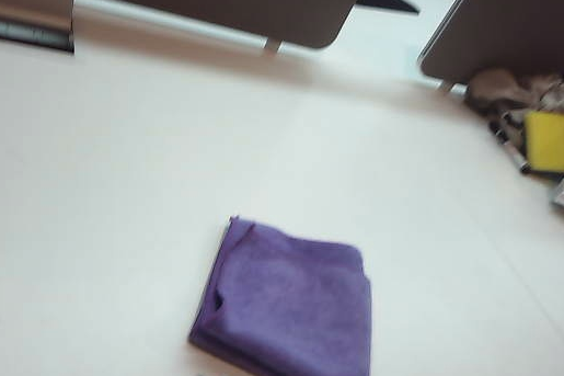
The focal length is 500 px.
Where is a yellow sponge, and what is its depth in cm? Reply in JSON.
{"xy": [549, 141], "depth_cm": 86.5}
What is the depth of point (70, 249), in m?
0.40
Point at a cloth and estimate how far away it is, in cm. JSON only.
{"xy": [289, 312], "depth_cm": 42.6}
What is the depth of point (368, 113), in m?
0.80
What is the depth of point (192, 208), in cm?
49.1
